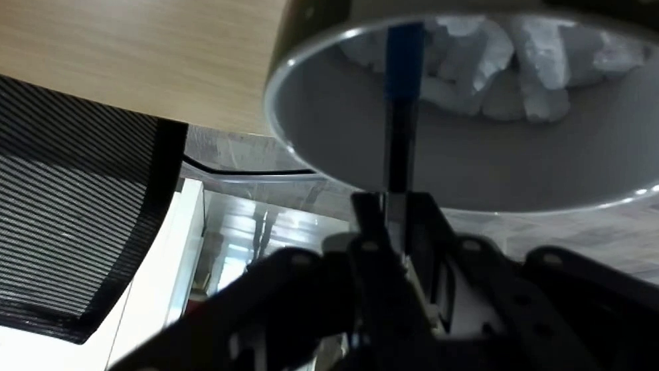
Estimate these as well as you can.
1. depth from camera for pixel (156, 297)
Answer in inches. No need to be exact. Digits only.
122
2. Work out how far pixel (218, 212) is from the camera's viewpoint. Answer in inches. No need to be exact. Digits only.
147
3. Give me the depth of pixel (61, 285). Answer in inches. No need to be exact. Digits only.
25
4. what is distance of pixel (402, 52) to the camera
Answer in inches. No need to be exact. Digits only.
6
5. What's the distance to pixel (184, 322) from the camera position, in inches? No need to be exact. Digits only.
4
